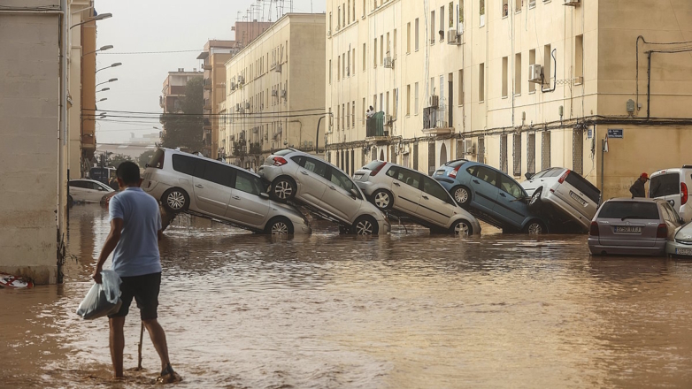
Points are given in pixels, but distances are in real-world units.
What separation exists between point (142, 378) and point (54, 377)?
2.38 feet

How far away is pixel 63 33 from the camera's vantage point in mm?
16297

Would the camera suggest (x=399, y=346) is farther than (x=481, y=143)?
No

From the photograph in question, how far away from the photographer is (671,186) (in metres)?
30.9

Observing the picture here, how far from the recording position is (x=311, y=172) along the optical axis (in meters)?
28.9

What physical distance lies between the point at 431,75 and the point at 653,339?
4650 centimetres

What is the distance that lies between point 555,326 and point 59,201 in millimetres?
7777

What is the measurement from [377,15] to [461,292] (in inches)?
2123

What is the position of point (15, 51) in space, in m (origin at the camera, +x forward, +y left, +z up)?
(15.88, 4.60, 1.99)

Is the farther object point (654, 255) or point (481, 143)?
point (481, 143)

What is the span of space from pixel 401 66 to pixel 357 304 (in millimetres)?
49719

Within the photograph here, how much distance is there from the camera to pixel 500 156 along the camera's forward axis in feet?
154

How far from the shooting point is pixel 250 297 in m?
14.9

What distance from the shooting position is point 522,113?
44.5m

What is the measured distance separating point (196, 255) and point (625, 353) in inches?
541

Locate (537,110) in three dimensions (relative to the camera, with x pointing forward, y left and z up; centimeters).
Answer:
(4291, -720, 314)

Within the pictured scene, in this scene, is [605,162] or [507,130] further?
[507,130]

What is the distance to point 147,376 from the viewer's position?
9.09 m

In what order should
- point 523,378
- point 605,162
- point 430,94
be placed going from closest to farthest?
point 523,378, point 605,162, point 430,94

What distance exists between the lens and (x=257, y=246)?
82.9 feet

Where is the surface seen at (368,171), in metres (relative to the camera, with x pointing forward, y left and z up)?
(31.31, -0.62, 0.64)

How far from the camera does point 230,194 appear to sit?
27.6 meters

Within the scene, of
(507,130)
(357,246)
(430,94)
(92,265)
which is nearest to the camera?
(92,265)
